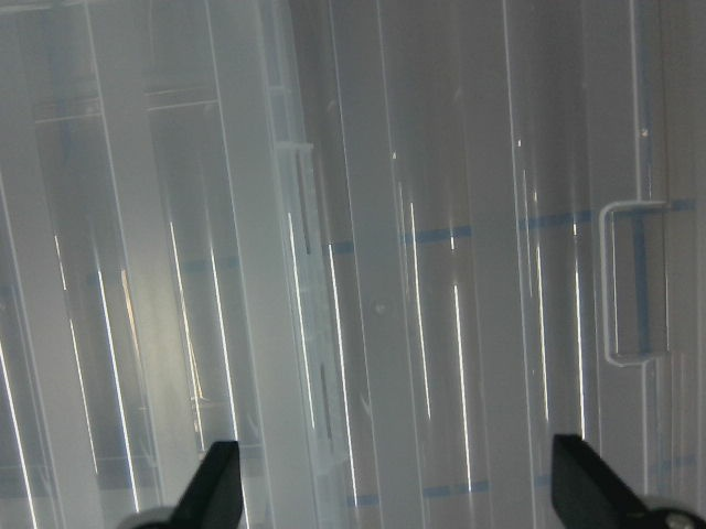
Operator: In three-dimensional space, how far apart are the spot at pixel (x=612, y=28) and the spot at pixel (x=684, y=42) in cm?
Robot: They're about 6.2 cm apart.
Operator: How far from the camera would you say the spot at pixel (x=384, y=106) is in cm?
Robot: The spot at pixel (x=384, y=106) sits about 43.2 cm away.
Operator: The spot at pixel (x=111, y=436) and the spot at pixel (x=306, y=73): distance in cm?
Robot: It comes to 36.9 cm.
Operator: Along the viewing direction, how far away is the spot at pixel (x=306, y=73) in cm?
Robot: The depth is 42.8 cm.
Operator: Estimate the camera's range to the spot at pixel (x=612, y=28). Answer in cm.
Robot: The spot at pixel (x=612, y=28) sits about 42.3 cm away.
